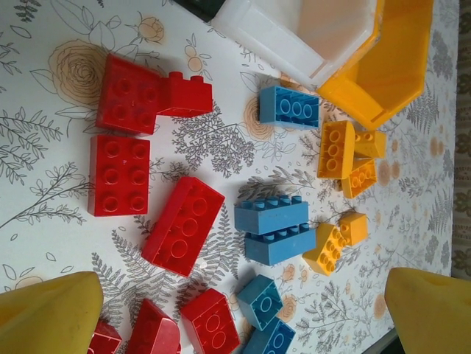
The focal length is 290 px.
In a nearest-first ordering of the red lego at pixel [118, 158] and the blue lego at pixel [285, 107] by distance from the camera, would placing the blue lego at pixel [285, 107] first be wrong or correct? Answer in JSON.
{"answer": "wrong"}

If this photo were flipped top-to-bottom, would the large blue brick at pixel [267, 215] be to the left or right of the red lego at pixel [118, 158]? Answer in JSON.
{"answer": "right"}

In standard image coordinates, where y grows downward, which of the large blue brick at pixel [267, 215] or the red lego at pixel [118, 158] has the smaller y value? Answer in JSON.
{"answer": "the red lego"}

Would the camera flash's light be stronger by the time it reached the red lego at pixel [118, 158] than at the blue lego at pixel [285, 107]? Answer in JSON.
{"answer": "yes"}

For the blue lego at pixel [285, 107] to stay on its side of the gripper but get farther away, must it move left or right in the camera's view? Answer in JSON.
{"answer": "right"}

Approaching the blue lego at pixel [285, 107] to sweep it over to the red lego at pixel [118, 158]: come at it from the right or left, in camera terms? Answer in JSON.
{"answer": "right"}

